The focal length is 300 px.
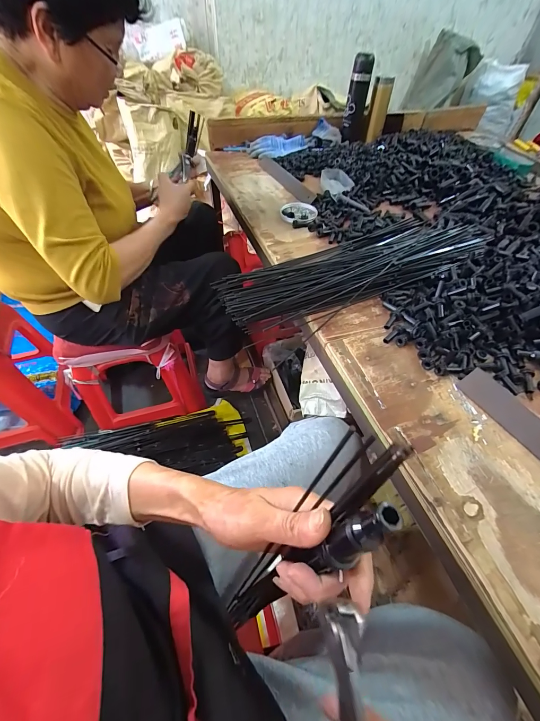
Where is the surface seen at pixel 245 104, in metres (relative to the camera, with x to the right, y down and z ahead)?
(-0.148, -1.536, 1.829)

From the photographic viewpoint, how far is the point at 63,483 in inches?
12.54

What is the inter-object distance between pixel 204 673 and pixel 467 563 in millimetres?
312

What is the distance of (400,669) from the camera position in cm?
33.8

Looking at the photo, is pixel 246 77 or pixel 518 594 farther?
pixel 246 77

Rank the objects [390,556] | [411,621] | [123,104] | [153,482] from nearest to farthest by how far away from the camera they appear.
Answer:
[153,482]
[411,621]
[390,556]
[123,104]

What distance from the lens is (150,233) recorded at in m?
0.639

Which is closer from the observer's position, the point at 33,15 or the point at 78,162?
the point at 33,15

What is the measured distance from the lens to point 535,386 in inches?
17.30

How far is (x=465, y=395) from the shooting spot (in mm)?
432

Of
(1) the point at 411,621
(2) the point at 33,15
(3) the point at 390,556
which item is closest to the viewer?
(1) the point at 411,621

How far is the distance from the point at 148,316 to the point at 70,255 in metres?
0.234

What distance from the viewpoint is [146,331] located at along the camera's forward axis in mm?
752

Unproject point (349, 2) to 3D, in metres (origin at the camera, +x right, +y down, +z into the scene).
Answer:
(0.483, -2.178, 1.853)

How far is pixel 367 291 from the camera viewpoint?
1.806ft

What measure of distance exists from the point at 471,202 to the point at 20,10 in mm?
926

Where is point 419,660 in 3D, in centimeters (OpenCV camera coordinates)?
(16.7, 33.5, 34.0)

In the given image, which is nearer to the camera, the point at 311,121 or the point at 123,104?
the point at 311,121

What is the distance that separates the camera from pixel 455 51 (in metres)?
1.910

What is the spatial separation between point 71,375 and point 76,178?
0.566 meters

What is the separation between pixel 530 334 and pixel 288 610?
870 millimetres

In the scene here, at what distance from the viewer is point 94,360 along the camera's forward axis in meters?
0.846

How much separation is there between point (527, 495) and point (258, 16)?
2768mm
